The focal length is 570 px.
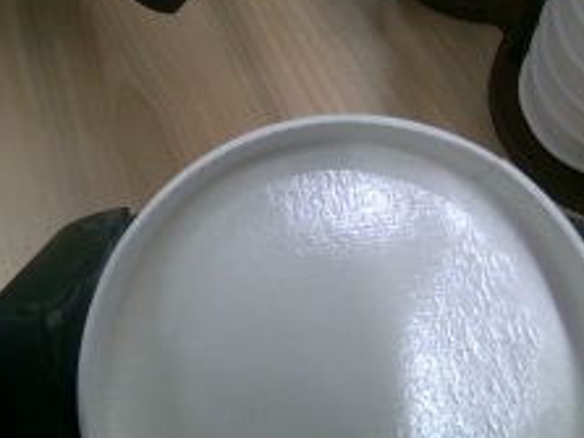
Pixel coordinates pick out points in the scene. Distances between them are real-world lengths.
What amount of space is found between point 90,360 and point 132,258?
1.4 centimetres

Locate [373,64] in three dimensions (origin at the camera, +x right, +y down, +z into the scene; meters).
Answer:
(0.035, -0.068, 0.249)

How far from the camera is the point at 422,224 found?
0.269 feet

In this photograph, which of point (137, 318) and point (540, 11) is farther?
point (540, 11)

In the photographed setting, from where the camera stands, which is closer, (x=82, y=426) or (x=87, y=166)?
(x=82, y=426)

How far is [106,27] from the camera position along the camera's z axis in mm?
278

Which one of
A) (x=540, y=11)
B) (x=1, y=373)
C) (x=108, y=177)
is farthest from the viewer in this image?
(x=108, y=177)

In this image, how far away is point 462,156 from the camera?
0.081 m

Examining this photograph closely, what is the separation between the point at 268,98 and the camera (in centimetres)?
25.1

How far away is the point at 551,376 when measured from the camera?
0.077 meters

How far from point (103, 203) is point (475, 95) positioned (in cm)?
16.4

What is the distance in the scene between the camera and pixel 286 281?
8.1cm

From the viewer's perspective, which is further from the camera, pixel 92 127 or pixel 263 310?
pixel 92 127

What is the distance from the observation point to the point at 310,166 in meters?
0.084

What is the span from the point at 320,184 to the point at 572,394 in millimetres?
44

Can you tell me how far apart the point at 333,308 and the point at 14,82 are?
0.255 metres

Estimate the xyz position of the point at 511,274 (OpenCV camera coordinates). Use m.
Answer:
(0.031, 0.008, 0.080)

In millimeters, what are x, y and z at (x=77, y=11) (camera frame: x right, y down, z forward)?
(-109, -105, 284)

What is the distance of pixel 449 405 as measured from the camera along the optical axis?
7.7 cm

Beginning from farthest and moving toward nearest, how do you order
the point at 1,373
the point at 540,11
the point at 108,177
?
the point at 108,177 > the point at 540,11 > the point at 1,373

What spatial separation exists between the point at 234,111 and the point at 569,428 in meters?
0.201

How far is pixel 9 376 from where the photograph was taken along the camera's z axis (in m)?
0.070
